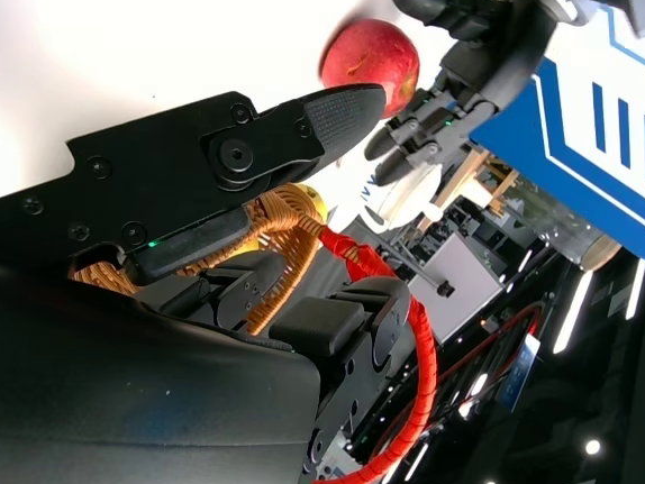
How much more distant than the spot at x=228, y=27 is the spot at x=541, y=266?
About 5.49 meters
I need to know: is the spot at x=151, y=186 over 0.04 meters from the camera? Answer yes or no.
Yes
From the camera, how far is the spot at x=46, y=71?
About 0.18 meters
